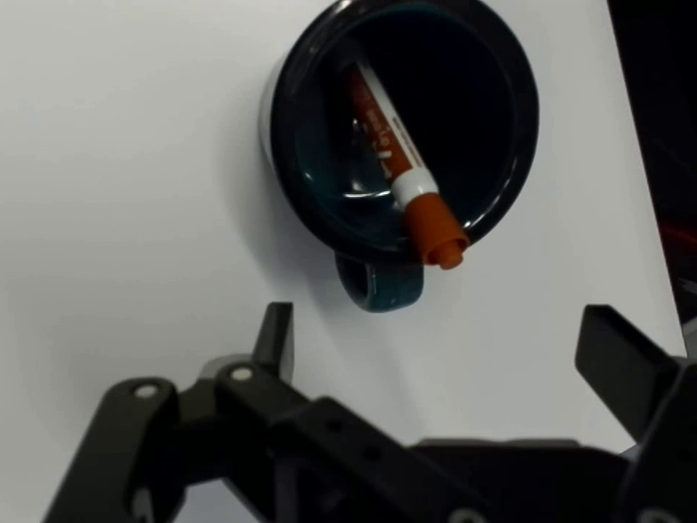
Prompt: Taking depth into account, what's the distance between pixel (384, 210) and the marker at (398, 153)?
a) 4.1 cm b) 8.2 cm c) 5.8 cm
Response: a) 4.1 cm

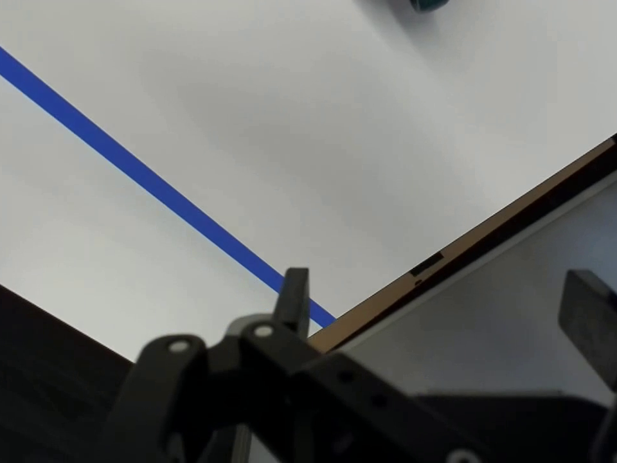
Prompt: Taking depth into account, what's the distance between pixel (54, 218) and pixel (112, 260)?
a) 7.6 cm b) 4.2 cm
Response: a) 7.6 cm

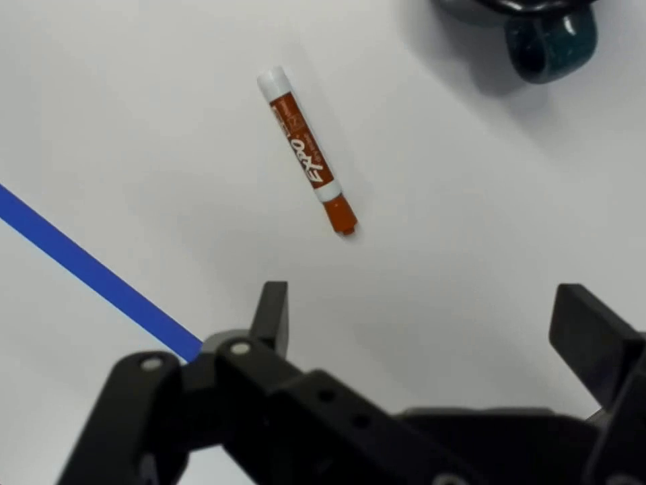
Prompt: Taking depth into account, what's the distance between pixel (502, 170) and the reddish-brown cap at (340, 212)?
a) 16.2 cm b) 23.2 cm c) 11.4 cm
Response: c) 11.4 cm

